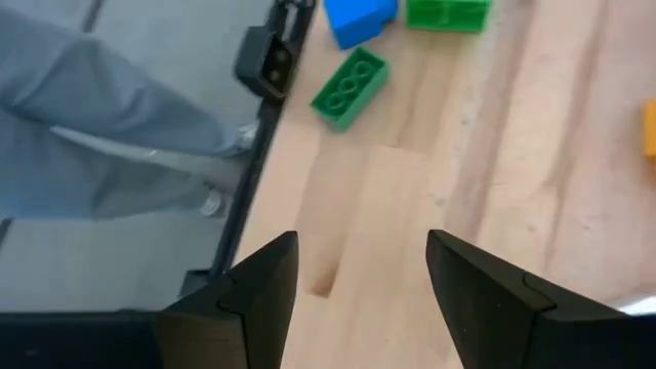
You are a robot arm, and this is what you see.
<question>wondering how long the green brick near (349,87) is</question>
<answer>0.065 metres</answer>
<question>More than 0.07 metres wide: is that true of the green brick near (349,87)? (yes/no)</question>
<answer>no</answer>
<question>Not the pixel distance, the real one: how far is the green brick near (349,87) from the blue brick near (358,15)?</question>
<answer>0.057 metres</answer>
